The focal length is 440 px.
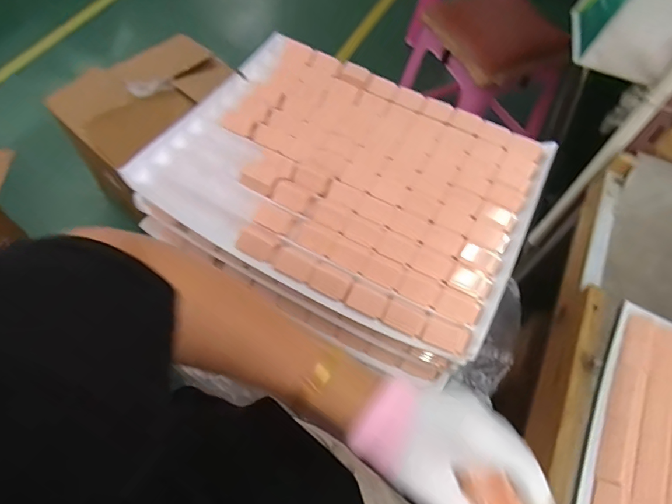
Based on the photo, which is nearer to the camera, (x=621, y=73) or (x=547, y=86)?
(x=621, y=73)

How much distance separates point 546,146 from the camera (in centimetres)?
51.8

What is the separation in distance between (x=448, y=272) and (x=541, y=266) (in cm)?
44.3

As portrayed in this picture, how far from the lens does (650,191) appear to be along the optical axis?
22.83 inches

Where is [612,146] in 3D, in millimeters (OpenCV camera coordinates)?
(389, -148, 621)

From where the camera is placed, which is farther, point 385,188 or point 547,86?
point 547,86

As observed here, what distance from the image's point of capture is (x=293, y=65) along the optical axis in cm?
57.1

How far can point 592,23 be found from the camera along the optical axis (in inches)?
20.97

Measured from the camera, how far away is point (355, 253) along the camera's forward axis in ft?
1.419

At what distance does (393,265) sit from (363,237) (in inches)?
1.65

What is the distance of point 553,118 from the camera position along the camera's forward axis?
141.3 cm

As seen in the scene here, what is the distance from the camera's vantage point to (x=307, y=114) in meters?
0.525

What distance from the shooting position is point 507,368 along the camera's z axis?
617mm

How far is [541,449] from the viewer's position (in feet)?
1.413

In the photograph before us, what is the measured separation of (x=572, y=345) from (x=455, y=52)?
837mm

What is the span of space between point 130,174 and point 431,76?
52.31 inches

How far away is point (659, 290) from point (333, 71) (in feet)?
1.545

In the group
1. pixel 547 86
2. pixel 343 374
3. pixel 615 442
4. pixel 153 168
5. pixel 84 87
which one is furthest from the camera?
pixel 547 86

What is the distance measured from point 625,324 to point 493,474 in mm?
305

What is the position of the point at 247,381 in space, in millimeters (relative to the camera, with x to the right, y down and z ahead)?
(-59, 86, 293)

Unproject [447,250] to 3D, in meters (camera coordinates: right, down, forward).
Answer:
(0.110, -0.001, 0.437)

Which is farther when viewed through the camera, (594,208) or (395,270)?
(594,208)

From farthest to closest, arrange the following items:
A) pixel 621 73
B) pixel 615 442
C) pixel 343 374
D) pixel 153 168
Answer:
pixel 621 73 → pixel 153 168 → pixel 615 442 → pixel 343 374
